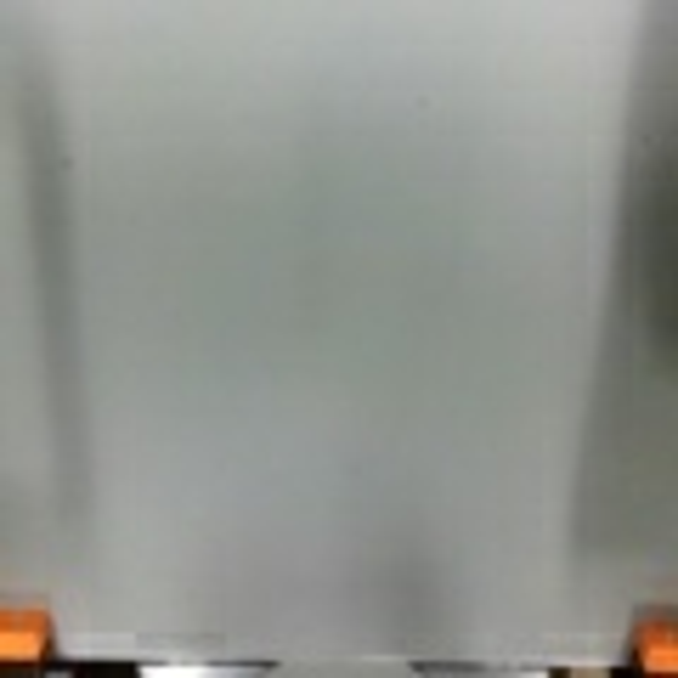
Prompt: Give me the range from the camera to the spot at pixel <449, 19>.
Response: Close to 11.5 in.

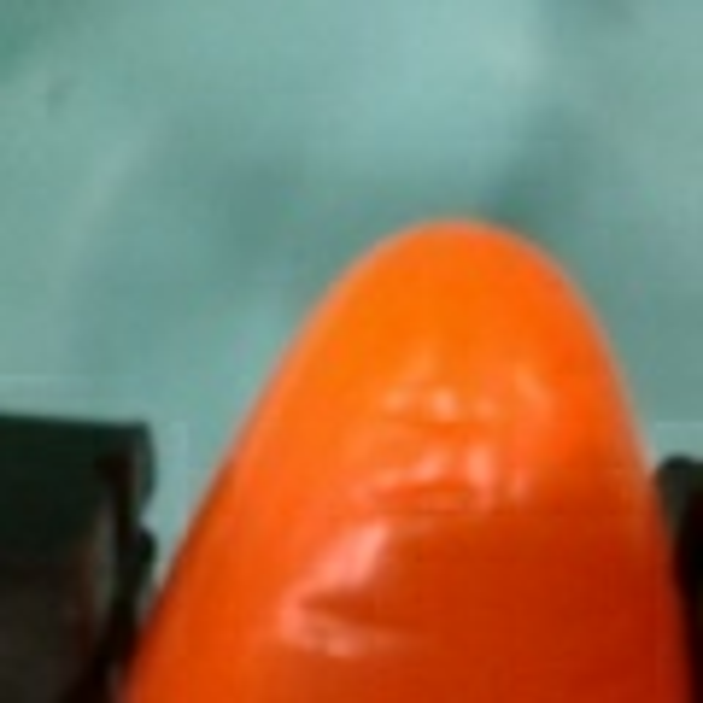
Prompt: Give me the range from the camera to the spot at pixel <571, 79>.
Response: Close to 4.2 in.

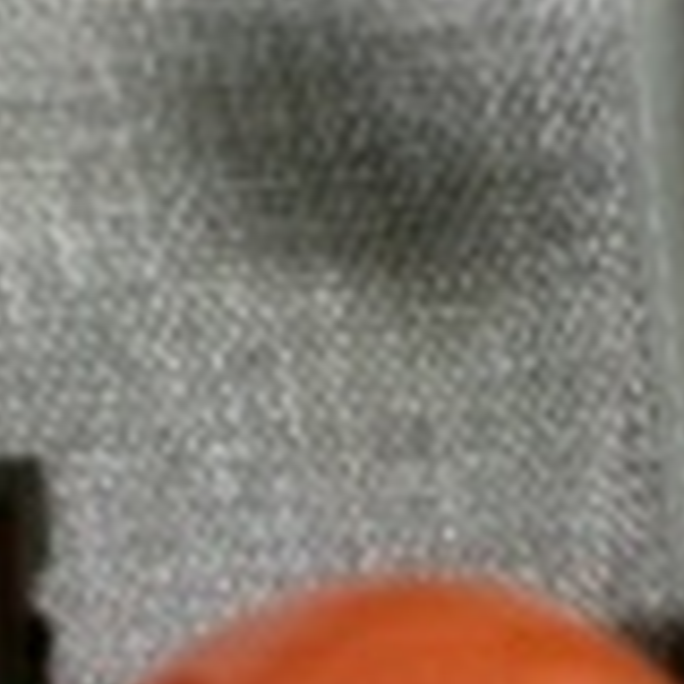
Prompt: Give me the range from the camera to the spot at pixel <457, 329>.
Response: Close to 5.7 in.

